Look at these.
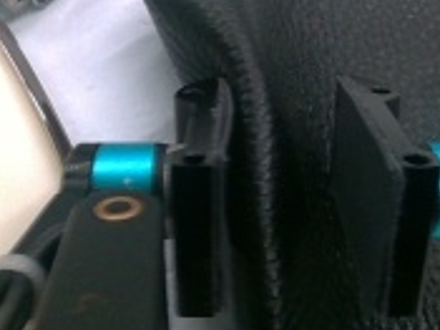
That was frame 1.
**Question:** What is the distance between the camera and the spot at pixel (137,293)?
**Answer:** Maybe 2.3 in.

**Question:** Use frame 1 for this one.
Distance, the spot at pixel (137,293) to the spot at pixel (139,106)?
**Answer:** Just about 2.9 in.

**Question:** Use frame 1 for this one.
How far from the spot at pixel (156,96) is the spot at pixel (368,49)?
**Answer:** That's roughly 1.9 in.

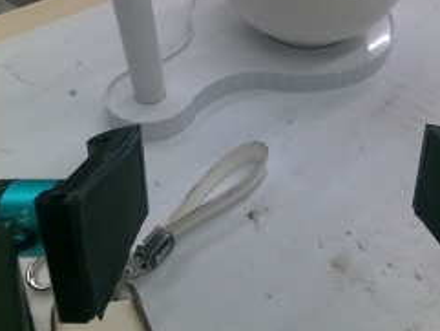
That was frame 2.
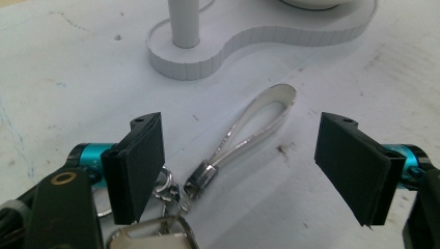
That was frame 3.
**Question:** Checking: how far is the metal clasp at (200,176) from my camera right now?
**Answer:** Somewhere near 4.3 in.

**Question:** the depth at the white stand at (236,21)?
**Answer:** Looks like 7.3 in.

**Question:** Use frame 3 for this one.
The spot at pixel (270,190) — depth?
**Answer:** Close to 4.9 in.

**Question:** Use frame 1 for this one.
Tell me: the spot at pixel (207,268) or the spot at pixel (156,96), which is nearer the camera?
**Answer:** The spot at pixel (207,268) is nearer.

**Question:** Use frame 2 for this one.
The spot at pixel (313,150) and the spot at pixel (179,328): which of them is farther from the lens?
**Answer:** The spot at pixel (313,150), by depth.

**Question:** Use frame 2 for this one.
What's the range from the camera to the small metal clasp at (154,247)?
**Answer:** It's roughly 7.4 in from the lens.

